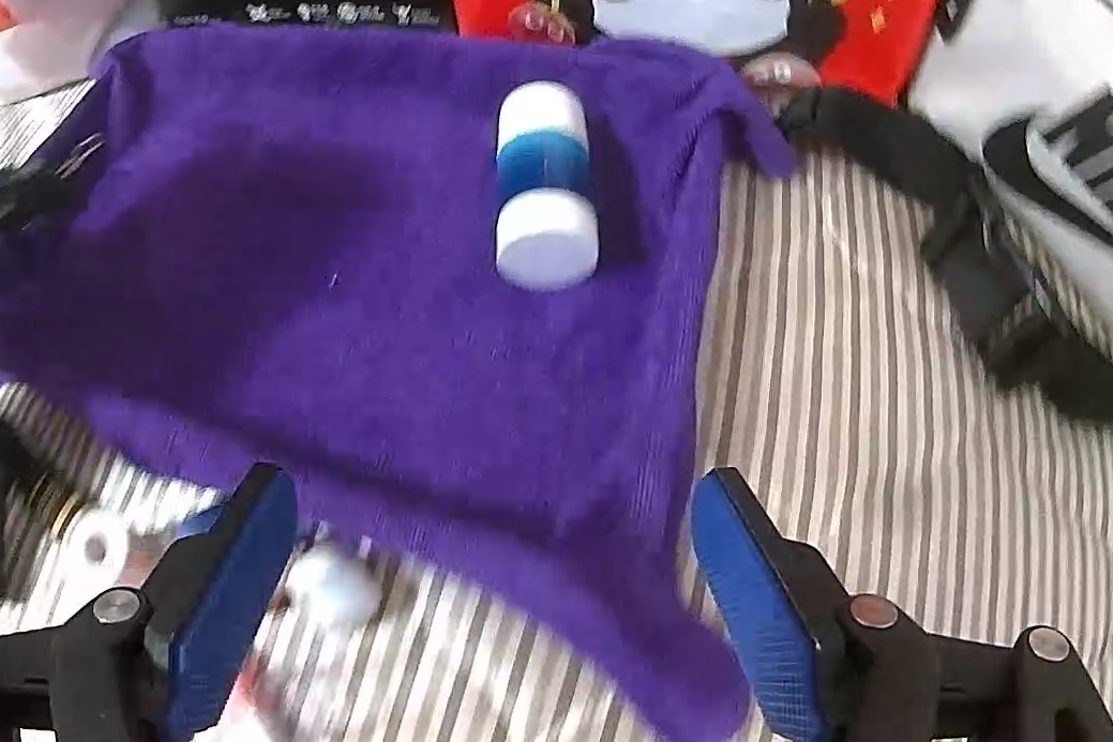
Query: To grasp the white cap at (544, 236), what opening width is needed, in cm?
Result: 3.4 centimeters
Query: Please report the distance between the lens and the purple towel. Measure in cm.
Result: 26.1 centimeters
